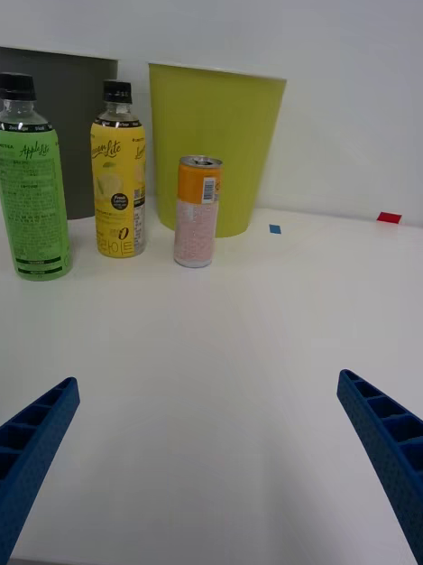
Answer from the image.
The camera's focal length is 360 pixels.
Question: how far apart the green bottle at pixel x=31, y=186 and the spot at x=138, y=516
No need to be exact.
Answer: 30 cm

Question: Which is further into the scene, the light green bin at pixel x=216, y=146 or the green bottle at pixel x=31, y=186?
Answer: The light green bin

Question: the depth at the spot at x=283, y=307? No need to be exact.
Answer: 41 cm

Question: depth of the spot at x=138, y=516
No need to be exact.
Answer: 21 cm

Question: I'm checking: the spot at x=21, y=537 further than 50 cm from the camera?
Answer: No

